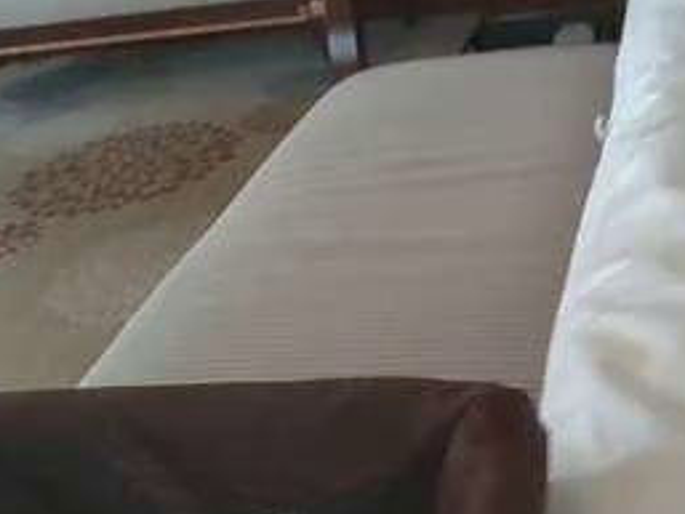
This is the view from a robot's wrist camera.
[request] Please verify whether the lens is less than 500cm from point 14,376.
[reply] Yes
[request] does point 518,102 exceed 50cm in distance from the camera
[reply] Yes
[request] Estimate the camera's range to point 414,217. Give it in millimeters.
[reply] Around 1008mm.
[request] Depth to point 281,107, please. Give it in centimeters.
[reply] About 286.7cm from the camera.
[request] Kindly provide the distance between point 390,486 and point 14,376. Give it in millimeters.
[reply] Approximately 1594mm.
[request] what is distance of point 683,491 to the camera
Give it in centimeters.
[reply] Somewhere near 31.6cm.
